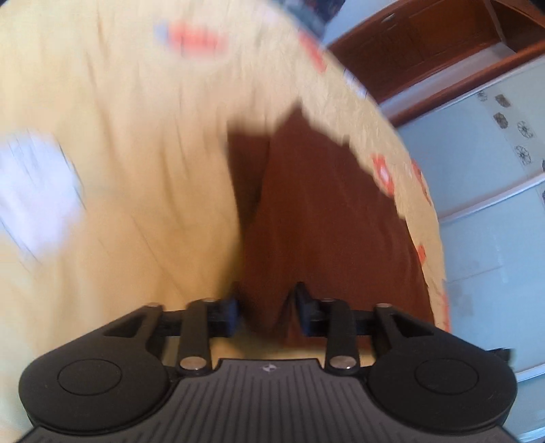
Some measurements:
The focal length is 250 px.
Tell me the distance between the spot at pixel (x=459, y=298) and the spot at pixel (x=137, y=108). Give it in centimetres. Number only.
115.6
Depth check: which is nearer the camera, the yellow bedspread at (x=119, y=136) or the spot at pixel (x=326, y=129)?
yellow bedspread at (x=119, y=136)
The spot at pixel (x=373, y=161) further away than the spot at pixel (x=137, y=108)? Yes or no?
Yes.
